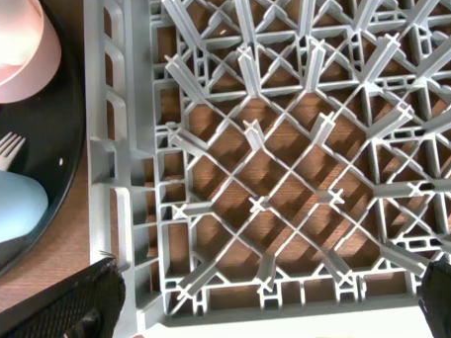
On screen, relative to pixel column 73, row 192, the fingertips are lower.
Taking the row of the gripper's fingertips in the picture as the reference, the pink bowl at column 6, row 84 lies above it.
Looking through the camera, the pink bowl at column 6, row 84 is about 0.270 m away.
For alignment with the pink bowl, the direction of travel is left.
